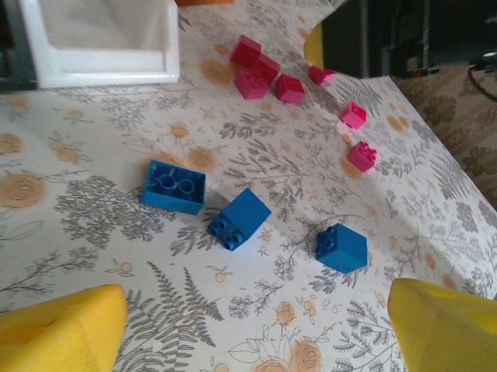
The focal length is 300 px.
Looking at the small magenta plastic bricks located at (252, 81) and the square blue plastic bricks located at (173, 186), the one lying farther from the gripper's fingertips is the small magenta plastic bricks.
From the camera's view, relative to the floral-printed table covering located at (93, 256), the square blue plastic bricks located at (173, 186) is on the right.
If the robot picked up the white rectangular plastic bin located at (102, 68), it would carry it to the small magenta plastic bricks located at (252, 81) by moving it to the right in the frame.
